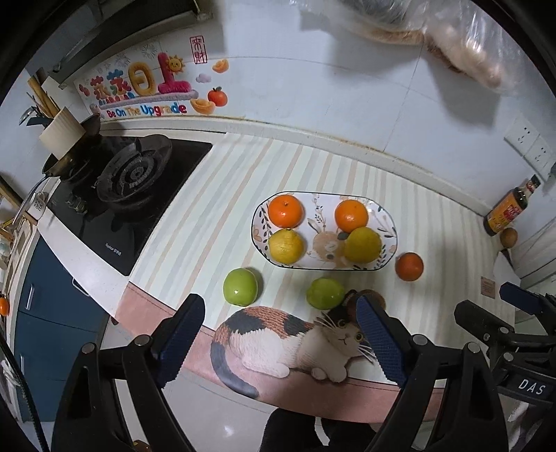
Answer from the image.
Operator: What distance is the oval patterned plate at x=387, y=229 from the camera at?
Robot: ~38.1 cm
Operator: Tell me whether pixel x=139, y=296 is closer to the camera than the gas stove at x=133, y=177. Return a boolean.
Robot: true
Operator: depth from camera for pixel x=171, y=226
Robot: ~41.0 cm
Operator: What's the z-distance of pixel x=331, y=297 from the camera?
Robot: ~30.3 cm
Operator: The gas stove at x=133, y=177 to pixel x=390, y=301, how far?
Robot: ~66.6 cm
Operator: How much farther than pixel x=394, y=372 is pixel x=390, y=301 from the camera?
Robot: ~27.5 cm
